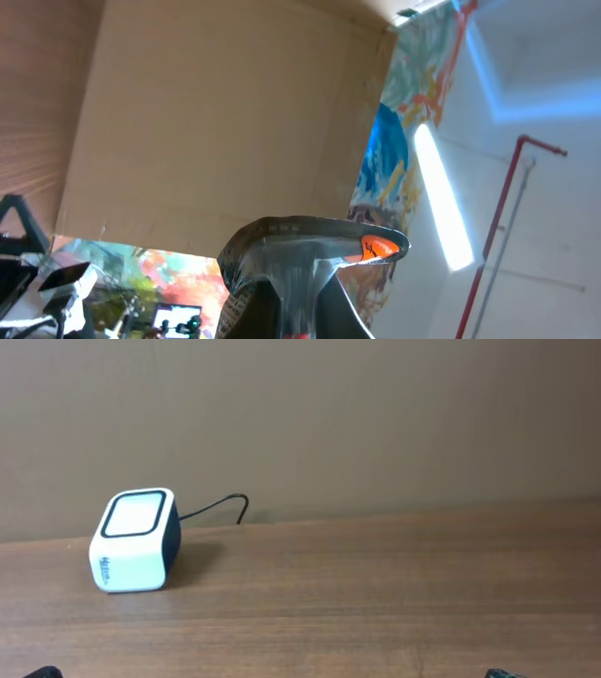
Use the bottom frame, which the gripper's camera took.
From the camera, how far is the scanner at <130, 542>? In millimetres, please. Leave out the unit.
478
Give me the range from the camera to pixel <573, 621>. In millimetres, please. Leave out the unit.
381
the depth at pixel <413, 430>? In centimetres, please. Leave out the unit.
60.1
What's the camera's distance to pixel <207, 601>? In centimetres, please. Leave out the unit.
46.1
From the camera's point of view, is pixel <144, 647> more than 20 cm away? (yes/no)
yes
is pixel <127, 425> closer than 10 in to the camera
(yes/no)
no
